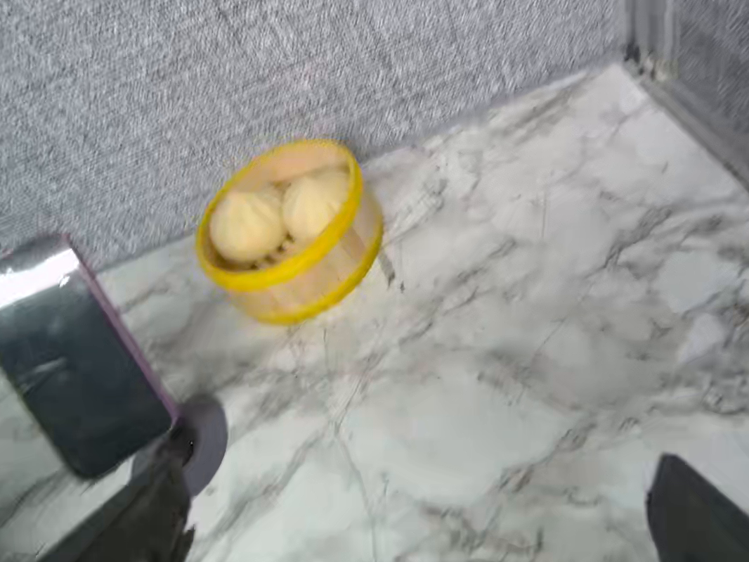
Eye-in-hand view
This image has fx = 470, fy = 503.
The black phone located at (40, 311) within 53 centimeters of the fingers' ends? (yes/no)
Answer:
Yes
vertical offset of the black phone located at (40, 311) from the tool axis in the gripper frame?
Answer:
Down by 9.5 centimeters
